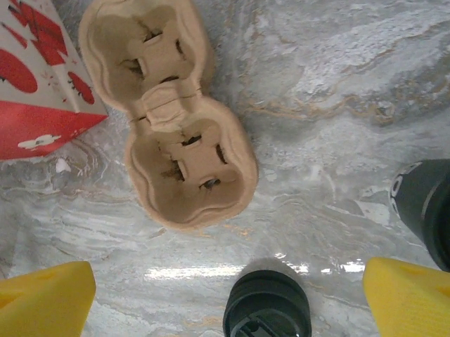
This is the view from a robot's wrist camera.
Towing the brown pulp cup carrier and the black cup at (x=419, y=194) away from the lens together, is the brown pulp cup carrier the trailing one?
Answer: no
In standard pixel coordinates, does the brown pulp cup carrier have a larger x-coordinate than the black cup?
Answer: no
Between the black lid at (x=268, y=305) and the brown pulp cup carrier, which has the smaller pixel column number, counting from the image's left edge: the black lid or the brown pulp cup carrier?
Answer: the brown pulp cup carrier
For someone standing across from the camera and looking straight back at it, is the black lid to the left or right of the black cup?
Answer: right
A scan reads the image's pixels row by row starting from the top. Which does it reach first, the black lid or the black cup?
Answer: the black cup
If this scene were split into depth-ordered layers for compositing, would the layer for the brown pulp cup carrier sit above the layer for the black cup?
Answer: no
